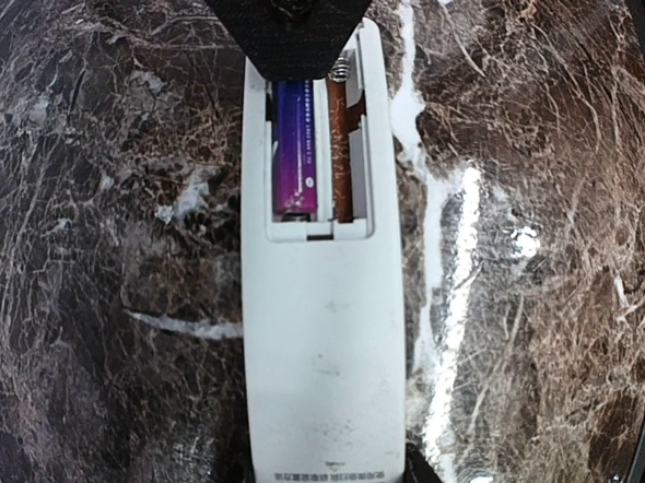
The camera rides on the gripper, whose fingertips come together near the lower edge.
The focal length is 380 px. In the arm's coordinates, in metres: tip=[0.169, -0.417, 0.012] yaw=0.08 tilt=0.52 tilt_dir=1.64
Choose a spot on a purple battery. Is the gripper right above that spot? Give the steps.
Purple battery: at (293, 101)
Where the gripper would land: (331, 462)
Error right in the image ≈ -0.008 m
Error up in the image ≈ 0.092 m
Image right, in the arm's axes = (cos(yaw), sin(yaw)) = (cos(0.08), sin(0.08)) = (0.997, 0.080)
Image up, in the arm's axes = (-sin(yaw), cos(yaw)) = (-0.080, 0.997)
Move = error right × image right + error up × image up = -0.008 × (0.997, 0.080) + 0.092 × (-0.080, 0.997) = (-0.015, 0.091) m
Target = tip + move = (0.169, -0.417) + (-0.015, 0.091) = (0.154, -0.326) m
Distance to move = √((-0.015)² + 0.091²) = 0.092 m
Lined up (within 0.02 m)? 0.092 ≥ 0.02, so no
